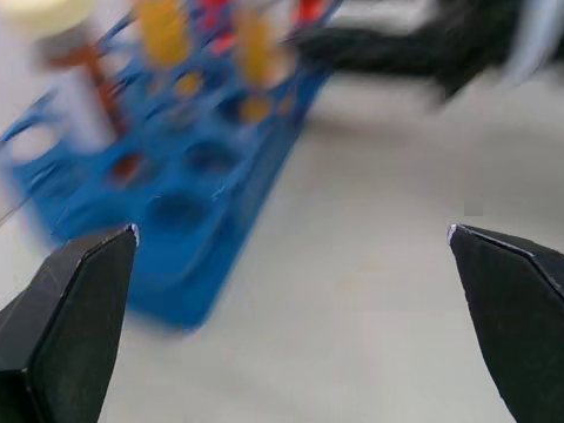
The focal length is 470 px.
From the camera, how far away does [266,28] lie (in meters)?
0.22

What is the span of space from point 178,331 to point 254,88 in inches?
5.23

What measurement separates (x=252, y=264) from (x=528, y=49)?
0.511 feet

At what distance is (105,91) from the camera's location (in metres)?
0.21

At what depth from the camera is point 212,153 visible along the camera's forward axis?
22.7 cm

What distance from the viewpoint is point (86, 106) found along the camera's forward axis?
0.21m

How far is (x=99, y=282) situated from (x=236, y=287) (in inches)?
6.03

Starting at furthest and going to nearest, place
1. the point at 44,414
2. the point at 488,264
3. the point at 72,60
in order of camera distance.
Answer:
1. the point at 72,60
2. the point at 488,264
3. the point at 44,414

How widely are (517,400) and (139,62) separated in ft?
0.84

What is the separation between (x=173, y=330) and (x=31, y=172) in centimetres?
10.9

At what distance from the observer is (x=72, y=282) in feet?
0.22

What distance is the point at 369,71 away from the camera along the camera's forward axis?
0.732 feet

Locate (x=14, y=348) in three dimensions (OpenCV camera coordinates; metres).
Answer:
(-0.035, 0.018, 0.058)

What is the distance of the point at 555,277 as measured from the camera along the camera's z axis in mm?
75

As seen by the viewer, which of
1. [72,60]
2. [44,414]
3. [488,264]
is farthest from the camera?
[72,60]

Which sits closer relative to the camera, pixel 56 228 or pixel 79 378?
pixel 79 378

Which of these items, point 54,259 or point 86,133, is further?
point 86,133

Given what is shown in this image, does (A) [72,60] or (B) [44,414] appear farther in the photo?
(A) [72,60]

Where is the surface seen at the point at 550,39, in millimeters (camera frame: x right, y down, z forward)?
(111, -71, 197)

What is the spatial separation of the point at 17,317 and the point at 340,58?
196mm

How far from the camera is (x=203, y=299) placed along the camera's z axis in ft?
0.71

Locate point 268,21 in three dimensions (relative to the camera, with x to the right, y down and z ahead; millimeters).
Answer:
(-7, -91, 222)

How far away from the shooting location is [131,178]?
21.6 cm
